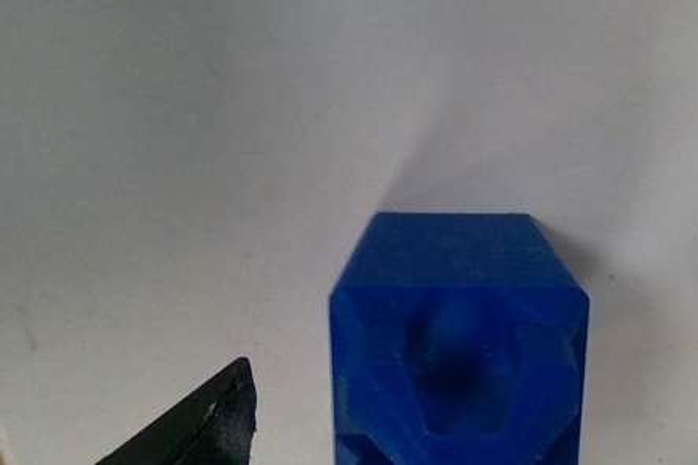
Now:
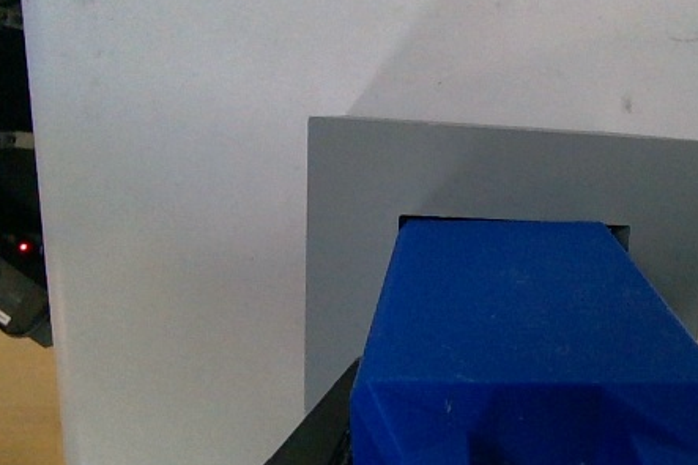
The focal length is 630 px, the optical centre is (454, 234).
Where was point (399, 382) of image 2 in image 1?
on the gripper
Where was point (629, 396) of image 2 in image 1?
on the gripper
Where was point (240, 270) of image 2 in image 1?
out of view
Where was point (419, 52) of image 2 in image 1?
out of view
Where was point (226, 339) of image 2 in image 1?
out of view
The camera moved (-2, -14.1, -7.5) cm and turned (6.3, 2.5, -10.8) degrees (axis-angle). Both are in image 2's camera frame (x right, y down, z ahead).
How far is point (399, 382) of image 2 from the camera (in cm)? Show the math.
In image 1: it moves with the camera, so can't triangulate
Depth by eye ≈ 6.9 cm
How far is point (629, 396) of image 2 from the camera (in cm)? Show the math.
In image 1: it moves with the camera, so can't triangulate
Depth by eye ≈ 6.9 cm
